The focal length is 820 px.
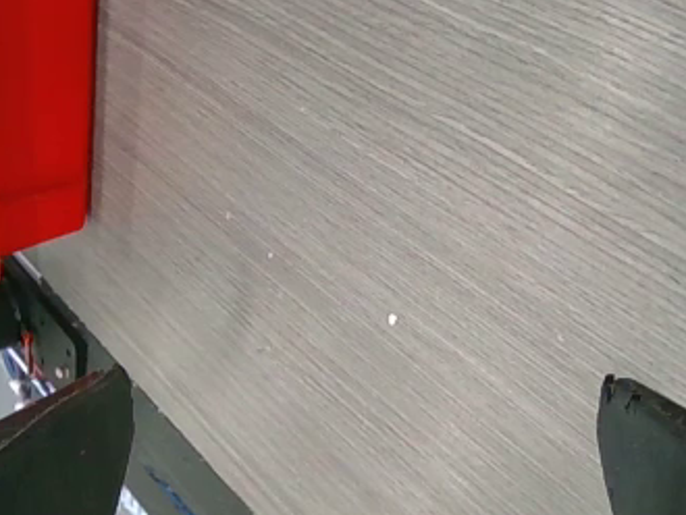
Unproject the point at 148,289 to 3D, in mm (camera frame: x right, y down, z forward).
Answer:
(-116, 20, 493)

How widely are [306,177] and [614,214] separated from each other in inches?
5.75

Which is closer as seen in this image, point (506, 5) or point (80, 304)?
point (506, 5)

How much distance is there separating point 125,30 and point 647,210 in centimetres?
29.9

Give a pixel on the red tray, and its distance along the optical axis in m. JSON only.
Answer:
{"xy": [19, 30], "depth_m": 0.418}

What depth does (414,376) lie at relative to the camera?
1.111ft

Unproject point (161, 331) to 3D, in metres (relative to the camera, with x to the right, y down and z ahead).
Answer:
(-0.109, 0.045, 0.494)

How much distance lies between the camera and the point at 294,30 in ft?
1.106

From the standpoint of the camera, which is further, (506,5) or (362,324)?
(362,324)

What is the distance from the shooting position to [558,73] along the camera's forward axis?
0.254 meters

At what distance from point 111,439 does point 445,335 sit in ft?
0.643

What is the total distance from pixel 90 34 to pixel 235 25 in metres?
0.126

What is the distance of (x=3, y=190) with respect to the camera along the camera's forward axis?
45.9 cm

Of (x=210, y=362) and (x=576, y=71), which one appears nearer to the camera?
(x=576, y=71)

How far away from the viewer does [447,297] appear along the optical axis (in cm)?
31.3

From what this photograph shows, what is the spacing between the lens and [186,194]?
1.415 feet

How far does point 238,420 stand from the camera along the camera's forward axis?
45.8 centimetres

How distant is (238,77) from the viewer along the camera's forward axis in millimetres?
374
